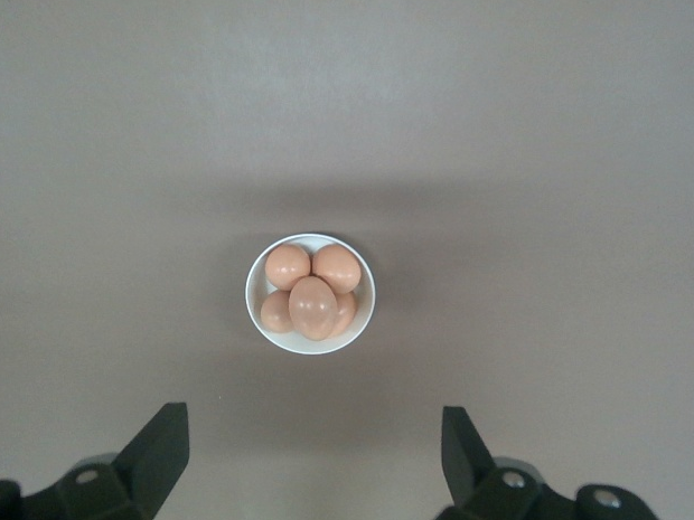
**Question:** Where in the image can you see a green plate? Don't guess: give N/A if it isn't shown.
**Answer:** N/A

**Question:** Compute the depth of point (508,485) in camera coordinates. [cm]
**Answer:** Approximately 10 centimetres.

